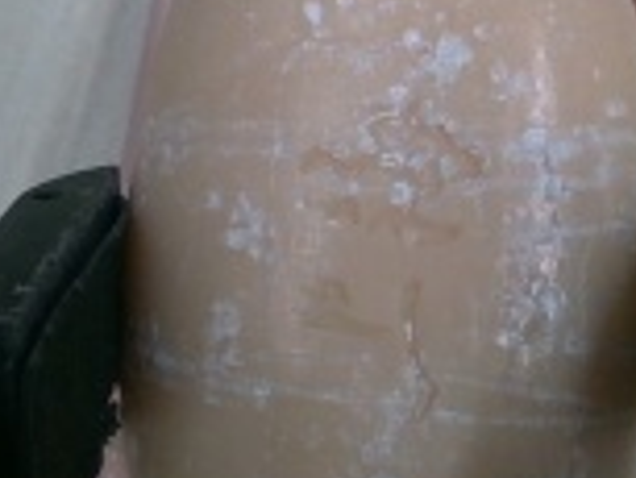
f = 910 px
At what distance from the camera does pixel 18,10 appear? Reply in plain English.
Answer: Roughly 17.1 centimeters.
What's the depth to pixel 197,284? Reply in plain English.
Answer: Roughly 8.2 centimeters from the viewpoint.
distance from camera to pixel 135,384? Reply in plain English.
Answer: 8.8 centimeters, roughly.
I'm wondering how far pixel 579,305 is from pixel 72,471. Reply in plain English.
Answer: Somewhere around 4.7 centimeters.
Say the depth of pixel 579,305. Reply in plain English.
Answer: 8.1 centimeters or so.
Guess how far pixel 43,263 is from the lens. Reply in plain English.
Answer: I'd estimate 7.6 centimeters.
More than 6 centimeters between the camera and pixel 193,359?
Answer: Yes
